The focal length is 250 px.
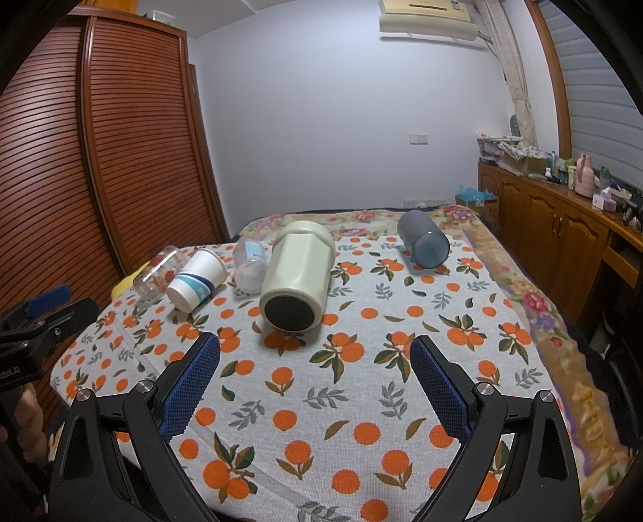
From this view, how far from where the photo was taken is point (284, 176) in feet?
7.063

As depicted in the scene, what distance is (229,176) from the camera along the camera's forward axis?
2.226m

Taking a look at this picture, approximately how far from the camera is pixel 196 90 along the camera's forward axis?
1.695m

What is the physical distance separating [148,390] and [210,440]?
14.6 cm

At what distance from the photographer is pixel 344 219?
4.556ft

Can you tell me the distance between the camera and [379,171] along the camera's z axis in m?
2.008

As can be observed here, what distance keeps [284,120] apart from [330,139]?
44.1 centimetres

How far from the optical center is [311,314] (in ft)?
0.823

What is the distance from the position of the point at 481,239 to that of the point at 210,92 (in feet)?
8.154

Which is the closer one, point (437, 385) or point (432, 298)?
point (437, 385)

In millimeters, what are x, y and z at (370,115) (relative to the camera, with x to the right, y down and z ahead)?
(466, -1263, 1767)

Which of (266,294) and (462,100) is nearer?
(266,294)

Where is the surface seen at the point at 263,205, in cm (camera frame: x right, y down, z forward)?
(-49.8, -59.3, 233.4)

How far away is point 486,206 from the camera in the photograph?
150.5 cm

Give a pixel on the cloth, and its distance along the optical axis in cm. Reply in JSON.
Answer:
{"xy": [362, 402], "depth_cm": 18.6}

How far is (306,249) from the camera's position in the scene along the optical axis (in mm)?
288

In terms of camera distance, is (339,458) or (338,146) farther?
(338,146)

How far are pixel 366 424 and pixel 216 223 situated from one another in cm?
145.0
